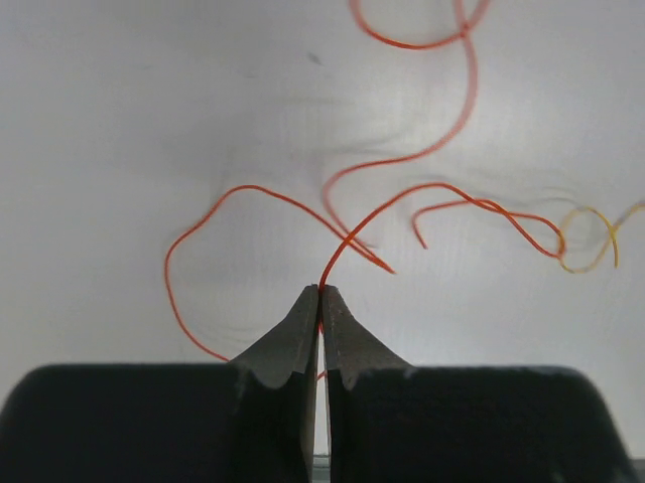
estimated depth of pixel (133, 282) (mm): 249
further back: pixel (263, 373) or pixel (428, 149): pixel (428, 149)
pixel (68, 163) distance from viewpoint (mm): 218
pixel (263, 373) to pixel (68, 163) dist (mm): 206
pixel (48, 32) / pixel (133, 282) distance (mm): 140
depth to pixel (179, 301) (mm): 254
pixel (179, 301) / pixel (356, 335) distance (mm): 187
